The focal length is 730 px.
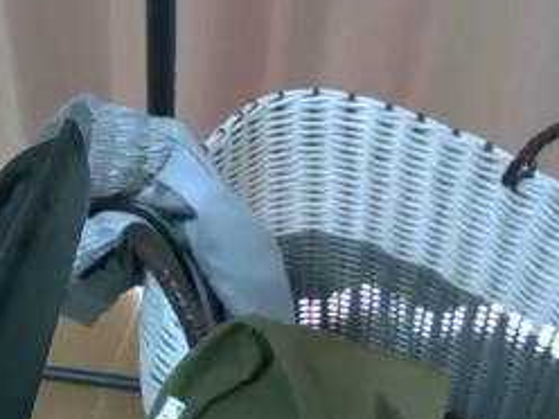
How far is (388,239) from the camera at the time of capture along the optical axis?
67.0cm

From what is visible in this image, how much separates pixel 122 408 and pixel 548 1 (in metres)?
0.658

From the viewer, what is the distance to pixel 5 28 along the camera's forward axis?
2.778 ft

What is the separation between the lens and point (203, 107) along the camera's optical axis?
90.2cm

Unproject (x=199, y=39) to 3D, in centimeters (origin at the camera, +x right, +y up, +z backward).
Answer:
(-9.0, 19.5, -84.3)

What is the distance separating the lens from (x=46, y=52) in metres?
0.859

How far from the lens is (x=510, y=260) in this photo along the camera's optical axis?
1.922ft

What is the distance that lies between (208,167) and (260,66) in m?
0.504

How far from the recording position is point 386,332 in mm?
720

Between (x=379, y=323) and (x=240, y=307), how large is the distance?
1.166ft

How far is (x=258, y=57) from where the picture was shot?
859 millimetres

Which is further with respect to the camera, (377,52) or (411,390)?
(377,52)

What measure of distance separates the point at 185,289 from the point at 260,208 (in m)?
0.303

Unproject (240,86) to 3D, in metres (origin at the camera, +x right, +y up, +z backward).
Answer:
(-0.045, 0.147, -0.883)

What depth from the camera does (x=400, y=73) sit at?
0.873m

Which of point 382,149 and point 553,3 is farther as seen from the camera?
point 553,3

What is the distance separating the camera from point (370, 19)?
83.2 cm

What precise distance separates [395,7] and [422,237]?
30.8 centimetres

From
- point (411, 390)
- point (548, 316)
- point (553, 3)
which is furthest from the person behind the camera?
point (553, 3)

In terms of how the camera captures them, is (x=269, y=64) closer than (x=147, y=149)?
No

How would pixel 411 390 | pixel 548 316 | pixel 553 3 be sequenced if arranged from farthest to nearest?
1. pixel 553 3
2. pixel 548 316
3. pixel 411 390

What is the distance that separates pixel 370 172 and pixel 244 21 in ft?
0.921

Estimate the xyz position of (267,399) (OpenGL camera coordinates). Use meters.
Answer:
(-0.004, -0.081, -0.315)
